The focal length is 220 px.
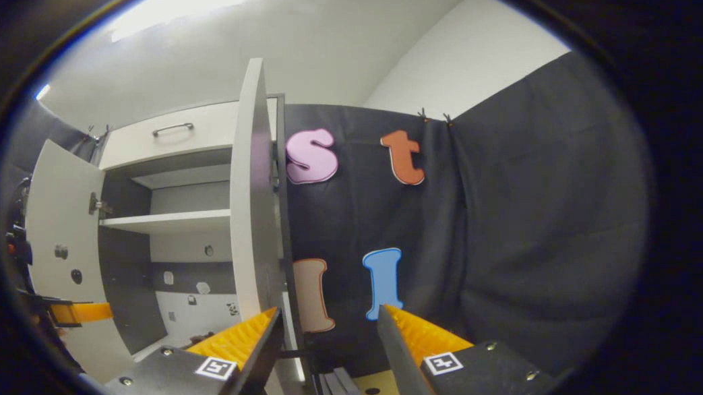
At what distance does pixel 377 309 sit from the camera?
24.74 inches

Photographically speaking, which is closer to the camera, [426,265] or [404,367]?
[404,367]

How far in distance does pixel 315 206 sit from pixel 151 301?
68.4 cm

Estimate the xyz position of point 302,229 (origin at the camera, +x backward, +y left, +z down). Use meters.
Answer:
(-0.652, 0.150, 0.112)

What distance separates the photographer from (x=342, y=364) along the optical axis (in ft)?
1.77

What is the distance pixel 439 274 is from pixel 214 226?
761 mm

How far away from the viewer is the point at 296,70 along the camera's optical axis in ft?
5.37

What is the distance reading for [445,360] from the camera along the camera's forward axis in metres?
0.06

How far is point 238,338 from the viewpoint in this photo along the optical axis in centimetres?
8.1

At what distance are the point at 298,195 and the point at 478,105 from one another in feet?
3.16

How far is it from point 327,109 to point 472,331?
123.2cm

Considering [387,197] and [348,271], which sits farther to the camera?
[387,197]

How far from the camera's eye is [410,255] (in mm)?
720

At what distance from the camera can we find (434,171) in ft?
2.85

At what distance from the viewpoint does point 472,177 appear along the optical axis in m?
0.85

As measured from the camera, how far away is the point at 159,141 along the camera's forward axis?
32.7 centimetres

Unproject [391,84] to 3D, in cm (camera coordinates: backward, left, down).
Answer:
(-184.4, -42.4, -126.2)

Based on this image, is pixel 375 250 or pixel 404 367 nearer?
pixel 404 367

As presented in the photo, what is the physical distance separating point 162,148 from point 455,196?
99.4 cm

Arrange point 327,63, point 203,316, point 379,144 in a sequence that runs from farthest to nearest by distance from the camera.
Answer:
1. point 327,63
2. point 379,144
3. point 203,316

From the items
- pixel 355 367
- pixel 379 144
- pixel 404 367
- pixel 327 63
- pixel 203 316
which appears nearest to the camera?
pixel 404 367

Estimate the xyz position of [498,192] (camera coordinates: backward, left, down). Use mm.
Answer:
(-723, -588, -40)

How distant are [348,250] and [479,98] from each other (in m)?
1.17
